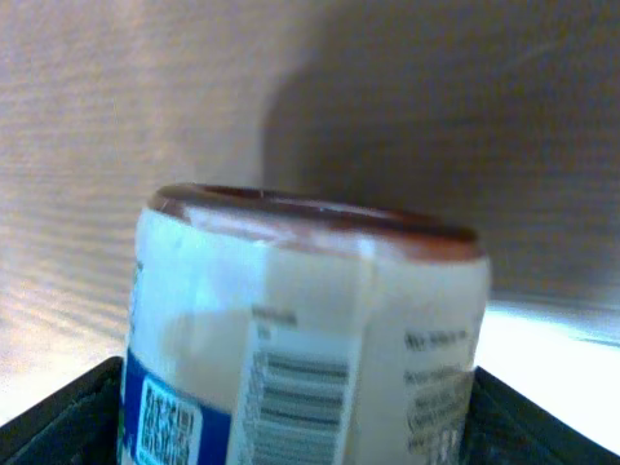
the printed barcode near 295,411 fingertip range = 3.5 cm
